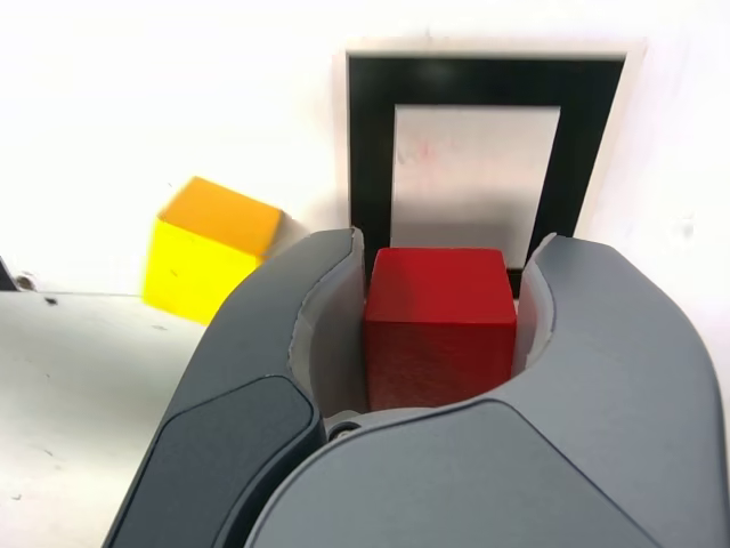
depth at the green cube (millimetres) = No green cube visible
3D distance between the spot at pixel (536, 186) and the spot at pixel (686, 265) (millimetres) = 83
camera range to the yellow cube (millimetres) = 157
